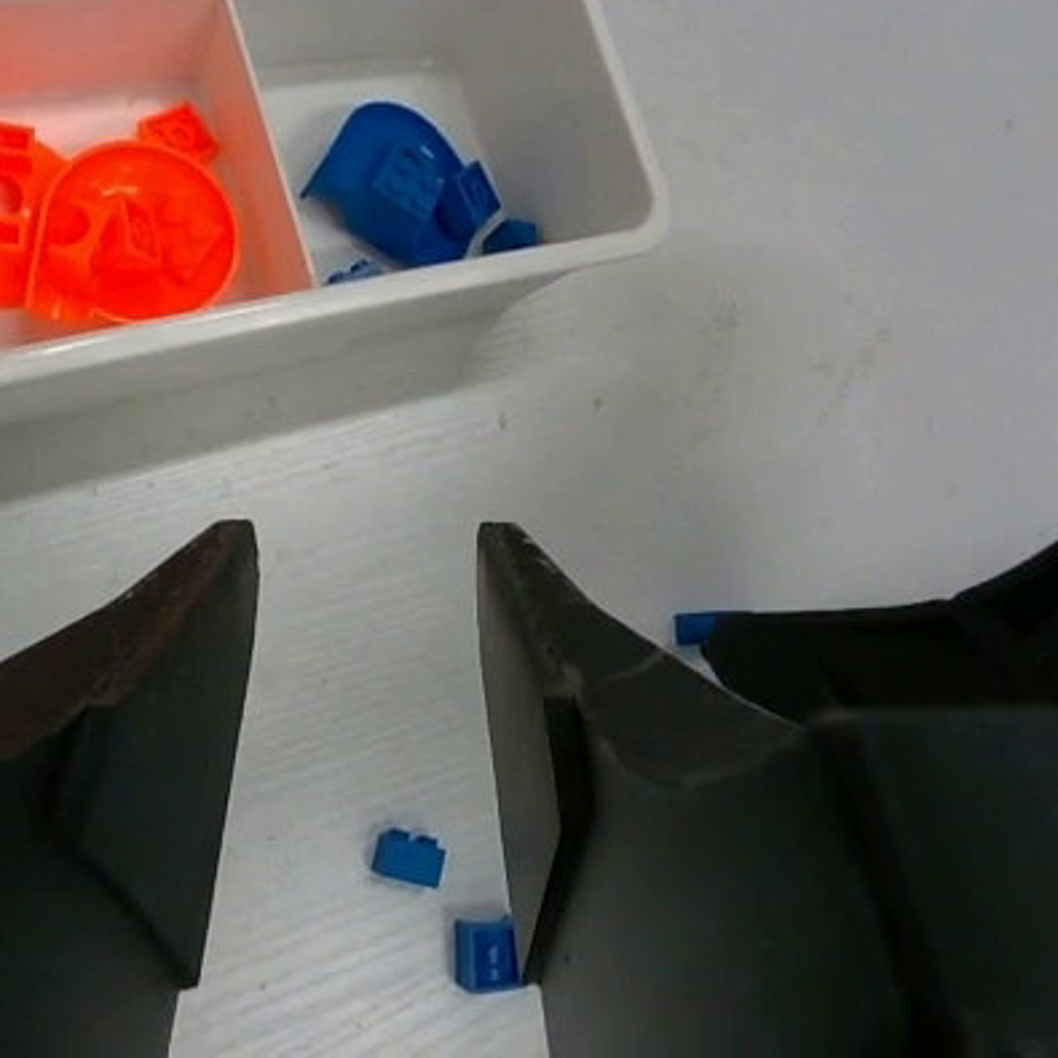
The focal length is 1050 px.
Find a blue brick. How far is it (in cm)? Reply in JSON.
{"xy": [411, 858], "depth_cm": 25.9}
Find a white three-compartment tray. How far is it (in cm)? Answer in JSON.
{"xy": [274, 20], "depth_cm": 27.0}
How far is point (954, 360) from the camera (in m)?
0.376
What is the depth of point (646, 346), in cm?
32.8
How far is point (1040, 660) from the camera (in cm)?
19.9
